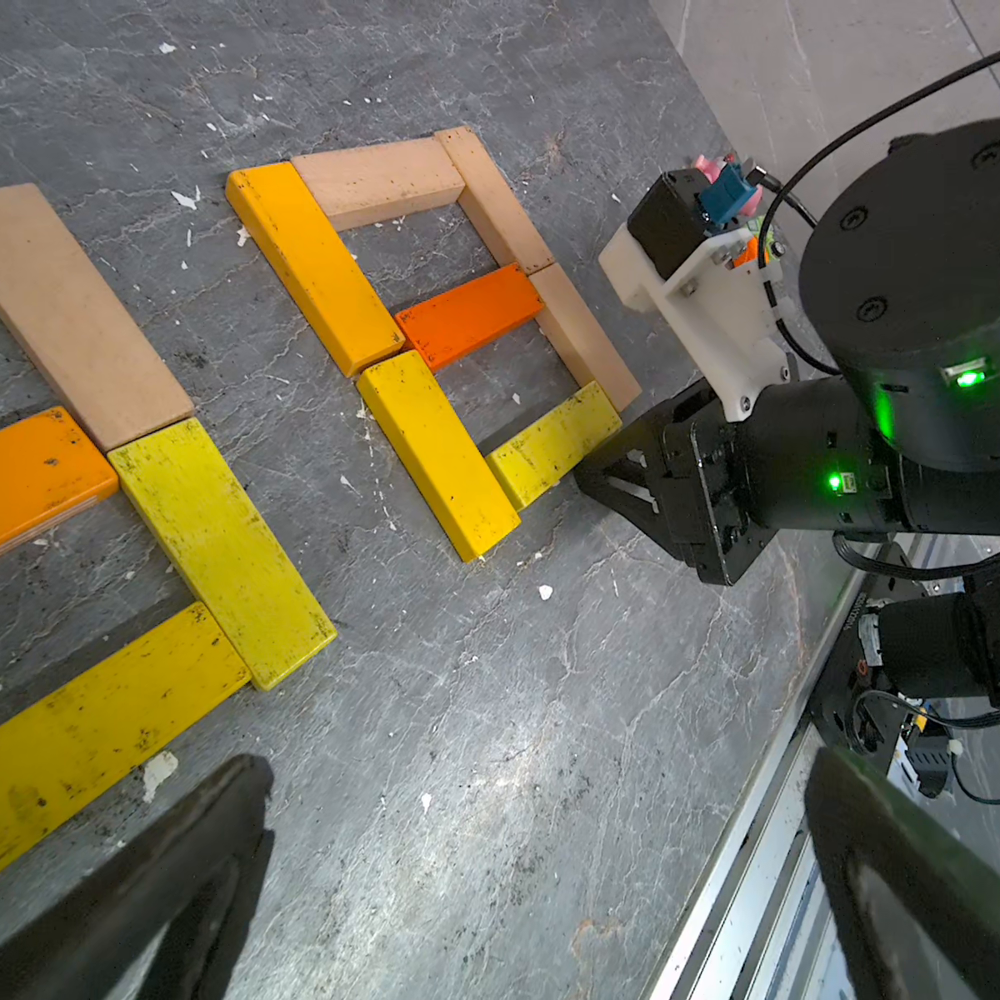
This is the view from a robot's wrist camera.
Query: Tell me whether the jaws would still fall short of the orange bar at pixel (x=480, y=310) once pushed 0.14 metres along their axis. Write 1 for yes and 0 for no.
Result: 1
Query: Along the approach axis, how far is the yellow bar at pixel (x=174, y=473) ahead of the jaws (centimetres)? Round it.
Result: 11 centimetres
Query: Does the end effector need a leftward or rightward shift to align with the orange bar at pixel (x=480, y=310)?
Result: left
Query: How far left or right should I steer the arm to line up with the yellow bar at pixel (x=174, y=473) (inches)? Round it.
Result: left by 5 inches
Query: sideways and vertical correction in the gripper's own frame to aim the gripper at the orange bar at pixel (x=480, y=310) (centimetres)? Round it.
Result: left by 3 centimetres; up by 3 centimetres
